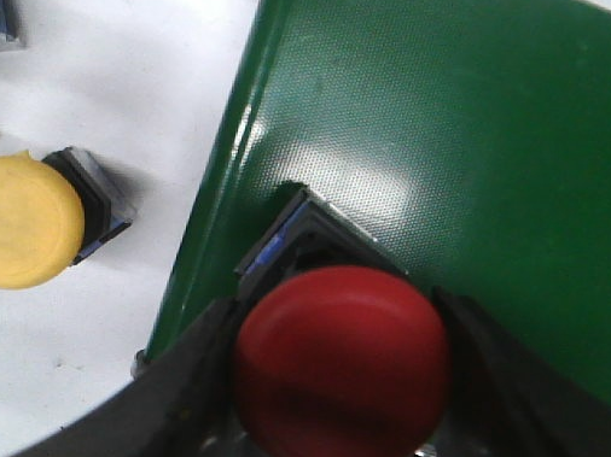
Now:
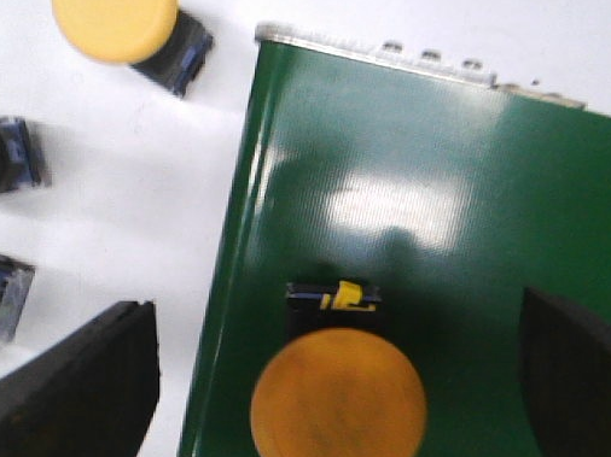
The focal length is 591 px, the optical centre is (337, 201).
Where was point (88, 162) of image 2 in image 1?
[71, 27]
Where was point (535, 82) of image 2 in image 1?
hidden
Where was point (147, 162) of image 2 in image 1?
[138, 37]
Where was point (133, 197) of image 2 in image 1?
[117, 73]
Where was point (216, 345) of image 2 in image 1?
[207, 223]
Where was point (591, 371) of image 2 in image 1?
on the gripper
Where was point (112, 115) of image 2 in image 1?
out of view
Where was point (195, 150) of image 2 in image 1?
[191, 31]
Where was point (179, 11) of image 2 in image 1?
out of view
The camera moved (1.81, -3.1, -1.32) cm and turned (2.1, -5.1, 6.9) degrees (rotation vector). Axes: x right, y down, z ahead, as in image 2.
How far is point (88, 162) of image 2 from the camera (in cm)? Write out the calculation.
In image 1: (71, 27)
Lens distortion: small
Corrected for the turn = (71, 27) rotated by (-2.1, 5.1, -6.9) degrees = (117, 85)
Parallax in y = 85 - 162 = -77 px
Pixels from centre = 85 - 201 = -116 px
Depth = (focal length * move down - pixels from centre * move ahead) / parallax = (591 * (-3.1) - (-116) * (-1.32)) / (-77) = (-1832.1 - 153.12) / (-77) = -1985.22 / (-77) = 25.8 cm
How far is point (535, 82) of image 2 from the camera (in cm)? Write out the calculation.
In image 1: hidden, so can't triangulate
Depth ~ 26.7 cm
